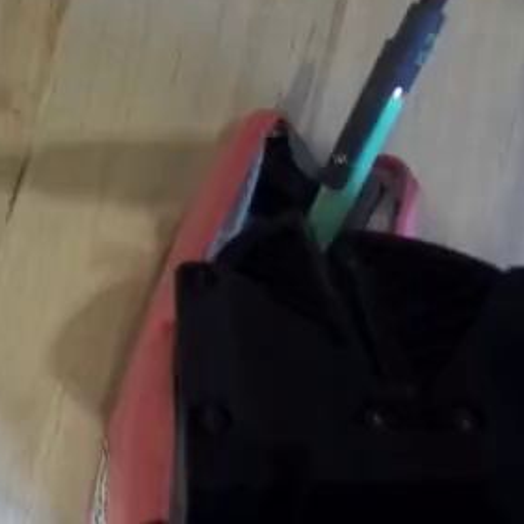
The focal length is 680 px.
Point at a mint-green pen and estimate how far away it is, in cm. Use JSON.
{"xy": [376, 116], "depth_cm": 19.1}
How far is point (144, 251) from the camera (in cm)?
32.9
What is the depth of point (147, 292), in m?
0.327
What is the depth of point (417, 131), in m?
0.337
